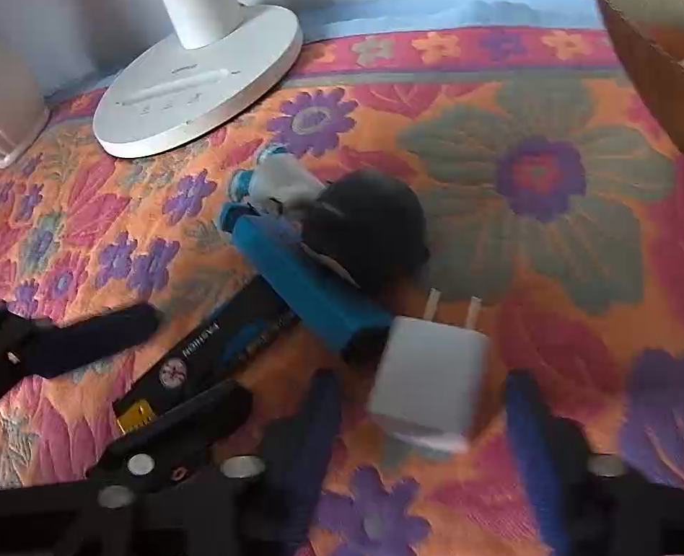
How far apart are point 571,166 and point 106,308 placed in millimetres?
209

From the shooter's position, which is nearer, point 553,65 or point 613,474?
point 613,474

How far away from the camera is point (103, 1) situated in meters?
0.324

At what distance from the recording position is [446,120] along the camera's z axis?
19.1 cm

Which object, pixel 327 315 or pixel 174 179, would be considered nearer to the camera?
pixel 327 315

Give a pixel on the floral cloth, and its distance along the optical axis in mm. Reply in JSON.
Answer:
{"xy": [593, 275], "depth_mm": 133}

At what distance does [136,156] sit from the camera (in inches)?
9.35

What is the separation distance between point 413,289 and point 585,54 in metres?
0.172

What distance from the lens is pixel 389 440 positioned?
0.407 feet

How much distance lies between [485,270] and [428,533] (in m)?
0.087

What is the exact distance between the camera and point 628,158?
6.07 inches

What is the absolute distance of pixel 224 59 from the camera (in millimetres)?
250

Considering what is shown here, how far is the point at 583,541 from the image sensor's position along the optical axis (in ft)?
0.191

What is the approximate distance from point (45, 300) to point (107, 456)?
0.459 ft

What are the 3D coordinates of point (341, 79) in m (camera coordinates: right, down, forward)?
(-0.003, -0.108, 0.227)

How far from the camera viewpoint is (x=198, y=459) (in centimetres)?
12.1

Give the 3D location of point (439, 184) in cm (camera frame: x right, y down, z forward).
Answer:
(3.8, -3.7, 17.1)

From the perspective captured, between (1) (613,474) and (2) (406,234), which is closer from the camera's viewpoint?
(1) (613,474)
